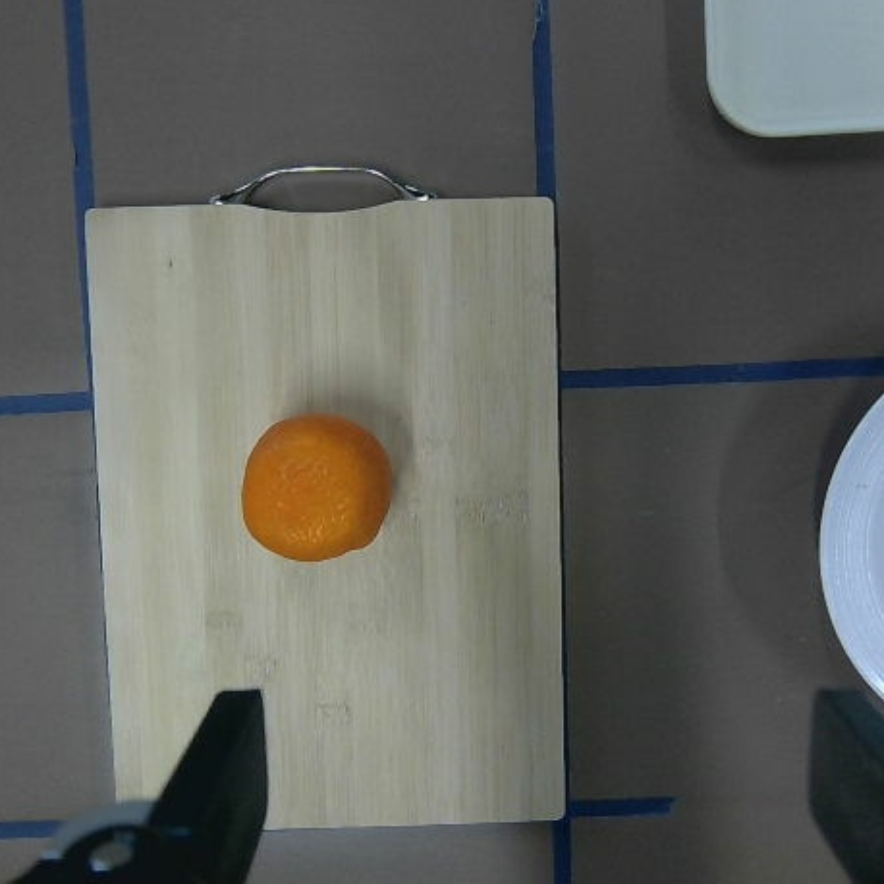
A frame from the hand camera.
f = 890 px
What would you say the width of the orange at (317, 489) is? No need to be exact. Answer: 7 centimeters, roughly.
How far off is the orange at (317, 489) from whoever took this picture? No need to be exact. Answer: Close to 41 centimeters.
